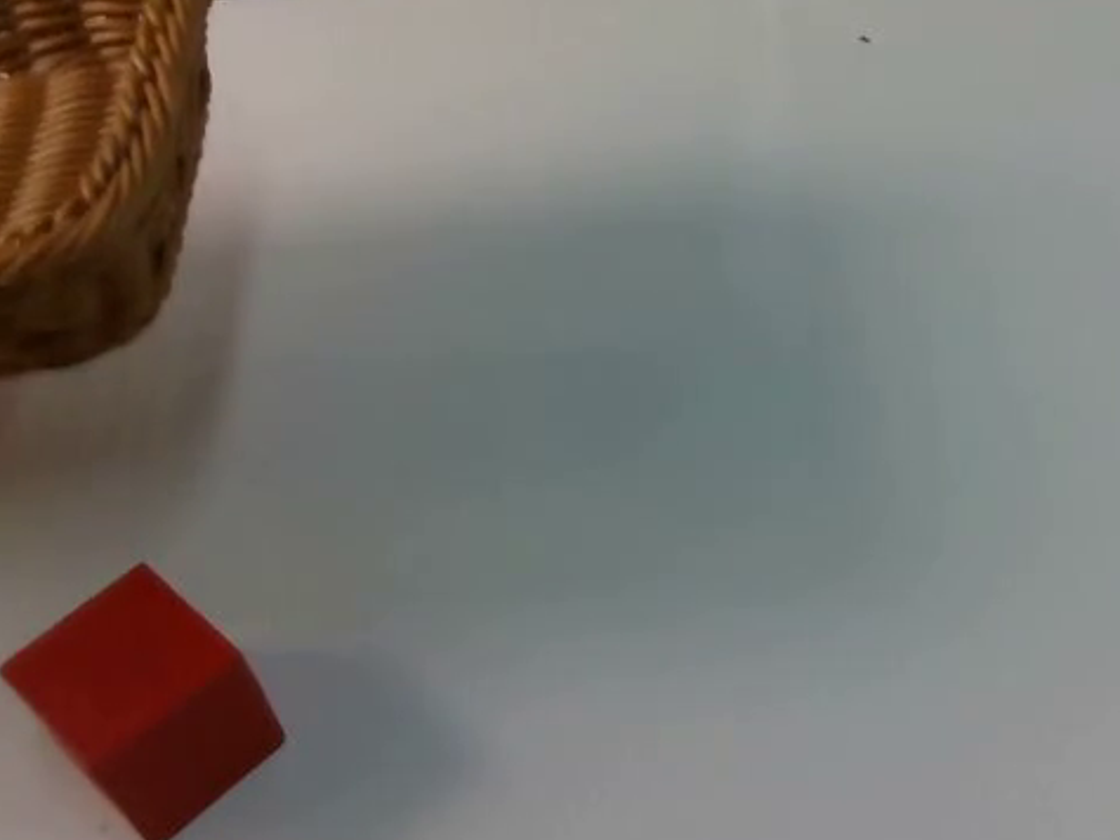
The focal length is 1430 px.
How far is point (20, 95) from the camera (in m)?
0.531
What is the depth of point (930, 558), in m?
0.475
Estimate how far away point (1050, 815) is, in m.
0.414
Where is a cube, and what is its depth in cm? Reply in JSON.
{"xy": [137, 687], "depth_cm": 39.5}
